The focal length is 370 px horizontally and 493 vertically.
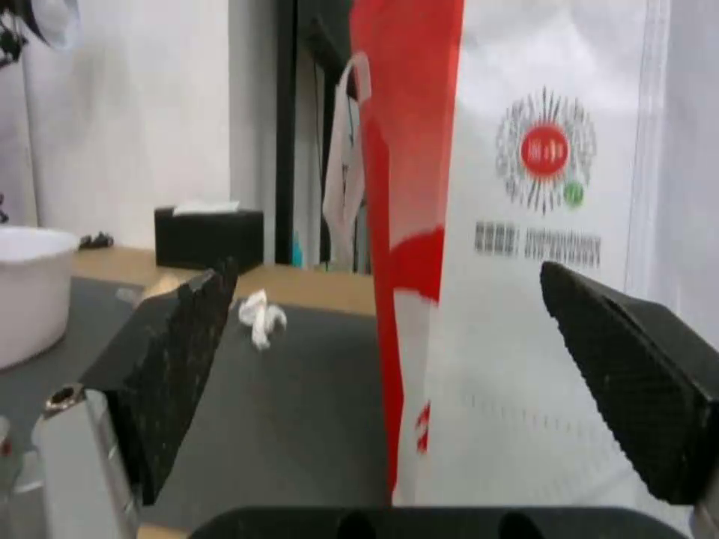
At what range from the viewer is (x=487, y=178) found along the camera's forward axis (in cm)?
19.2

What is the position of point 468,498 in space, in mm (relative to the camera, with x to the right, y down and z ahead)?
(60, 96, 202)

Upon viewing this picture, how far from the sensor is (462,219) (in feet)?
0.650

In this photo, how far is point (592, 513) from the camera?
0.049m

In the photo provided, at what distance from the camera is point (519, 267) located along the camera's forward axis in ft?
0.618

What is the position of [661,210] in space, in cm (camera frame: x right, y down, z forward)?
(14.1, -2.1, 17.0)

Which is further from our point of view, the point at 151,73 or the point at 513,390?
the point at 151,73

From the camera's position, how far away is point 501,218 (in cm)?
19.1

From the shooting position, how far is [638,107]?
171 millimetres

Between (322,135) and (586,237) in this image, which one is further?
(322,135)

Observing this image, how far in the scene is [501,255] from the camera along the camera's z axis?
19.1 centimetres

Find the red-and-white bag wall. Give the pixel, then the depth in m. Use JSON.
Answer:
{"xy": [480, 225], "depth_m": 0.195}

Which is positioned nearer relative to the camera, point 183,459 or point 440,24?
point 440,24

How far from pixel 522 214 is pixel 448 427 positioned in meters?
0.097

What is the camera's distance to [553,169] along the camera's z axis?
0.598 feet

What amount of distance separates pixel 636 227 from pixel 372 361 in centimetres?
34.9

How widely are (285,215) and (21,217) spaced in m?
0.717

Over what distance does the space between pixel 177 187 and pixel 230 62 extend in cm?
27.7
